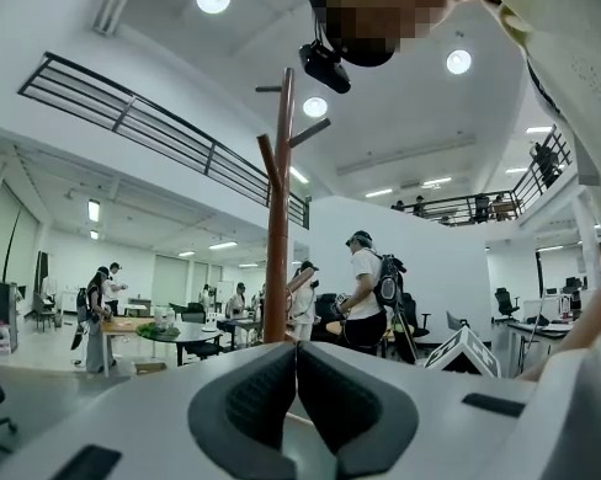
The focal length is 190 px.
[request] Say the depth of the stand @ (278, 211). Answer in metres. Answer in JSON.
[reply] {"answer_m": 0.30}
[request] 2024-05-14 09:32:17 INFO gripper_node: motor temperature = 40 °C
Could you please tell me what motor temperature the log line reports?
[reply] 40 °C
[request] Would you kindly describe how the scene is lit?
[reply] Bright ceiling lights
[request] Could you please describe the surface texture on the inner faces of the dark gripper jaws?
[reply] A fine, bumpy or ridged texture
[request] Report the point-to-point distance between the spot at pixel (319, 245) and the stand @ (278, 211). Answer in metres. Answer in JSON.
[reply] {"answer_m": 4.82}
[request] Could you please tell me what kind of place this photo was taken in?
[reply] A large indoor workspace with a balcony
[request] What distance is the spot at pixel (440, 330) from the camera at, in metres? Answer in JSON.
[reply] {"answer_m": 2.94}
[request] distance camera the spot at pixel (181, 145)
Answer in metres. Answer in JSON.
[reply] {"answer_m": 2.66}
